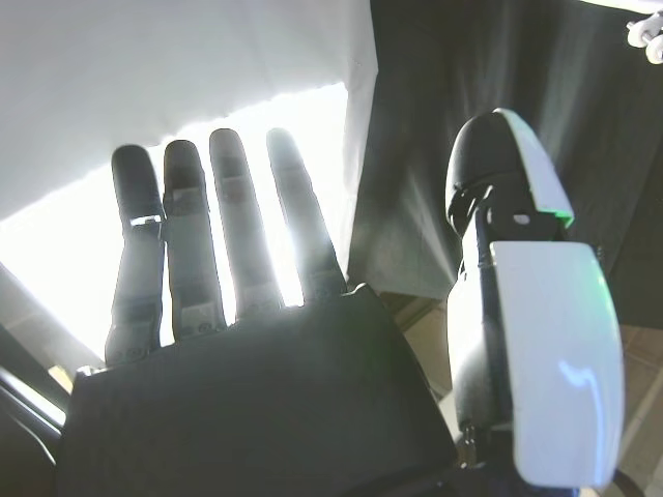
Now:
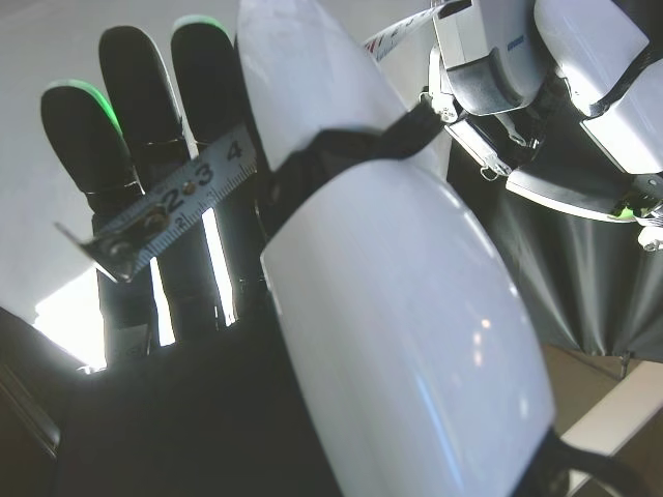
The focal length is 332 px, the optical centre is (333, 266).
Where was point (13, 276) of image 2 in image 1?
out of view
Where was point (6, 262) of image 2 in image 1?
out of view
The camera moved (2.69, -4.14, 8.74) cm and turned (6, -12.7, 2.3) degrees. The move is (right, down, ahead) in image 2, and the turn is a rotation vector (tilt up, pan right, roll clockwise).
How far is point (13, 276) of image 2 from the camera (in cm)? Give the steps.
In image 1: out of view, so can't triangulate
Depth by eye: about 25.8 cm
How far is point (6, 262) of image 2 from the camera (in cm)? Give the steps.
In image 1: out of view, so can't triangulate
Depth by eye: about 25.3 cm
